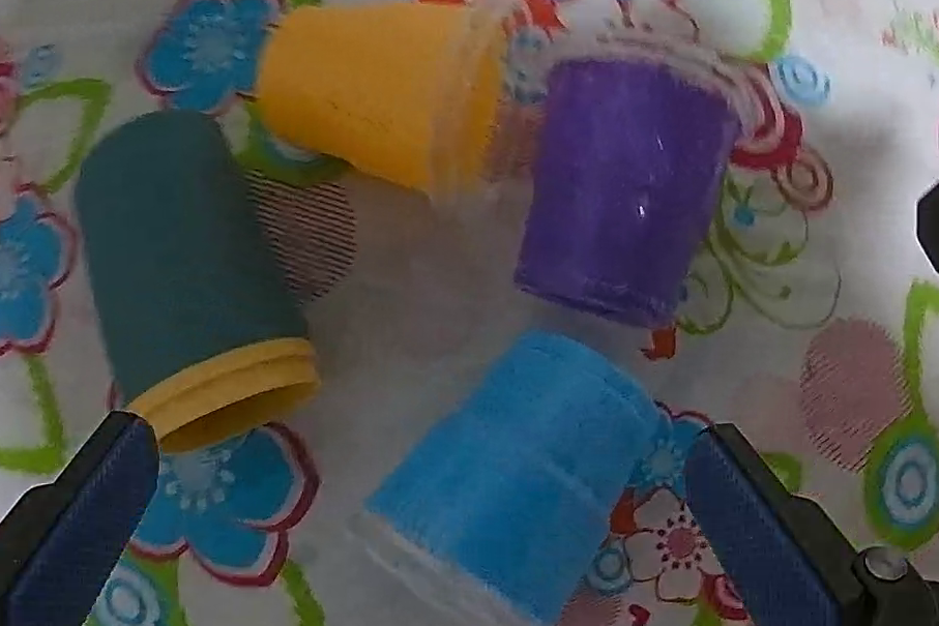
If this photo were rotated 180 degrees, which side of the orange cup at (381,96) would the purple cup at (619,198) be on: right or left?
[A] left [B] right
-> A
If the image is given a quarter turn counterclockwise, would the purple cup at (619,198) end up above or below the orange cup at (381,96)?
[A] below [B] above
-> B
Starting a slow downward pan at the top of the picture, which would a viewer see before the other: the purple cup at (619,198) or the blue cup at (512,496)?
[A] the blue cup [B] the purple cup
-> B
